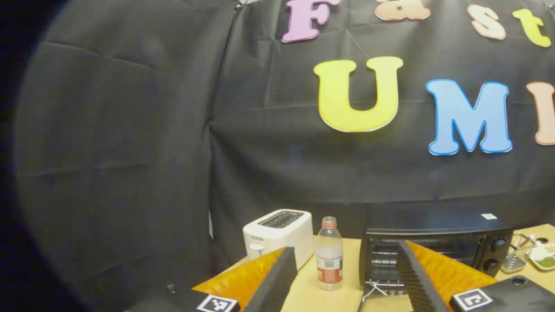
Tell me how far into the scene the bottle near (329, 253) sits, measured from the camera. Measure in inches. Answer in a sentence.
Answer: I'd say 18.0 inches.
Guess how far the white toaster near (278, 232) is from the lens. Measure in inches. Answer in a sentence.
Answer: The camera is 21.1 inches from the white toaster near (278, 232).
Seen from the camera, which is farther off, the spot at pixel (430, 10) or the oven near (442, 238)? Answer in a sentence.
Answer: The farther one is the spot at pixel (430, 10).
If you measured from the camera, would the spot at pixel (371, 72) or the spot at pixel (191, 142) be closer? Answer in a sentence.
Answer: The nearer one is the spot at pixel (371, 72).
